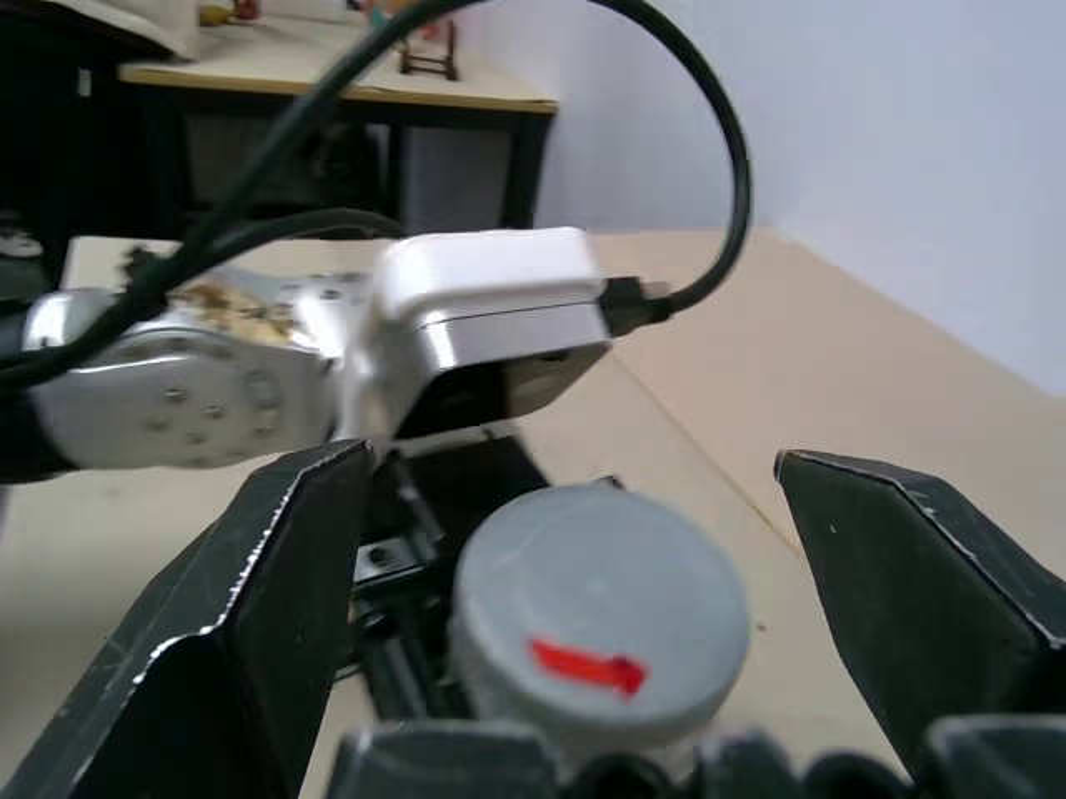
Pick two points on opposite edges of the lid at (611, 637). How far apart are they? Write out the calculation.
Physical size ≈ 4.7 cm
Edges: (466, 544), (719, 706)
Size in pixels = √((719 - 466)² + (706 - 544)²) = 300 px
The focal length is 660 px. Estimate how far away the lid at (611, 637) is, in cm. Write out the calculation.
Distance = focal length × physical size / size in pixels = 660 × 4.7 / 300 = 10.3 cm
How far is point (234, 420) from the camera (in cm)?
20.4
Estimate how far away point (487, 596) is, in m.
0.106
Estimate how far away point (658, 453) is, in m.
0.433
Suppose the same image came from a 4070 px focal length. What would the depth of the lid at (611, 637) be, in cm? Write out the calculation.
Distance = focal length × physical size / size in pixels = 4070 × 4.7 / 300 = 63.8 cm
